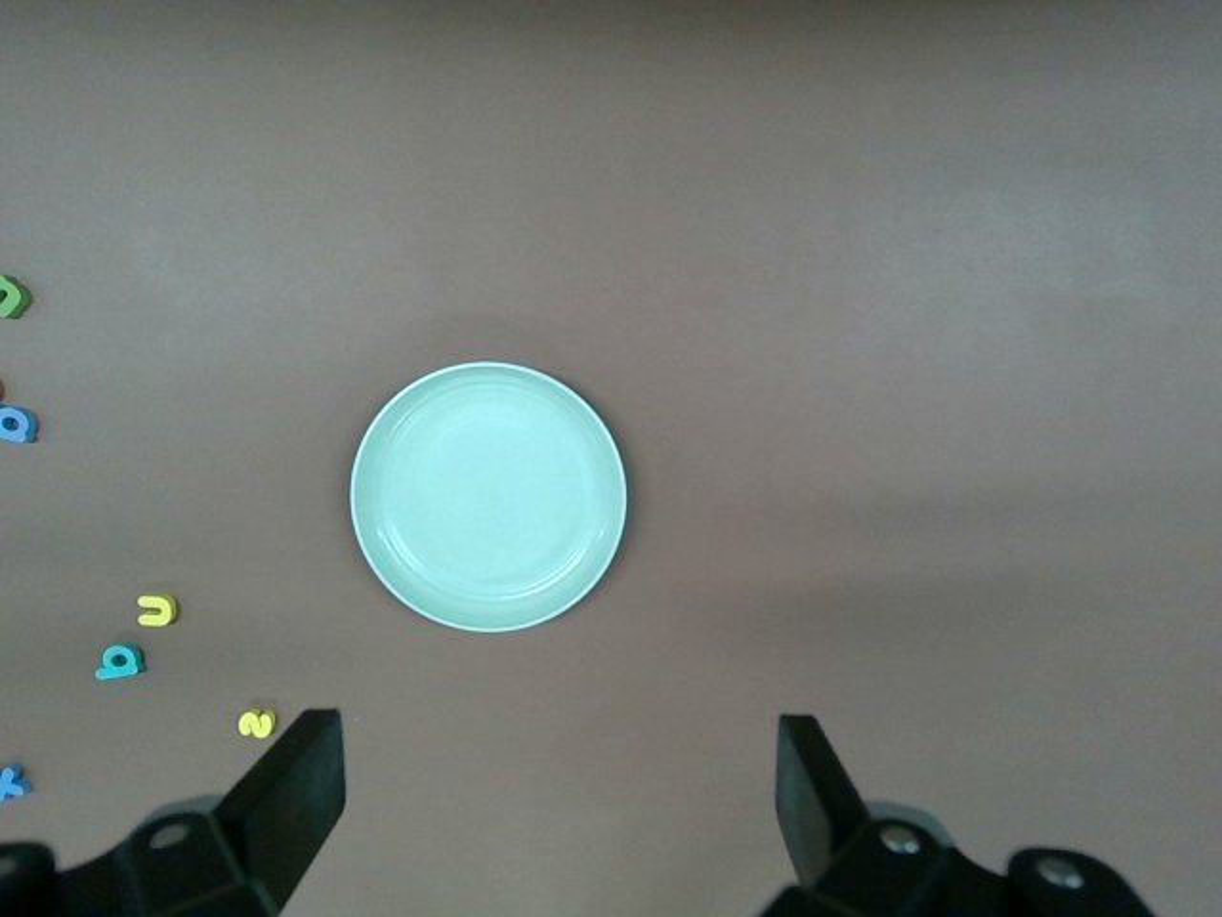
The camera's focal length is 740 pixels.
1. Width across the green plate located at [491, 493], please. No need to be exact. Answer in a sentence.
The real width of the green plate located at [491, 493] is roughly 20 cm.
2. Checking: how far is the green plate located at [491, 493] from my camera right now? No need to be exact. Answer in a sentence.
The camera sees the green plate located at [491, 493] at a depth of 55 cm.
